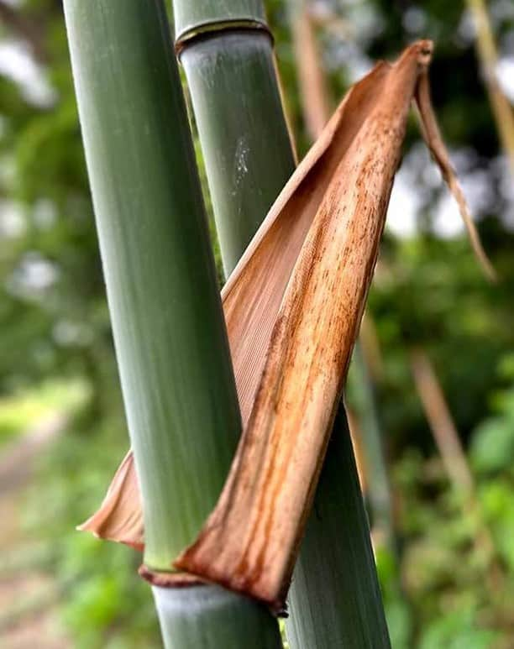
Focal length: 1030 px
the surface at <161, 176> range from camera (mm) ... 383
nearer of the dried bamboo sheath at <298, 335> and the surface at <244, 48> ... dried bamboo sheath at <298, 335>
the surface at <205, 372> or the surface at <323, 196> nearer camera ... surface at <205, 372>
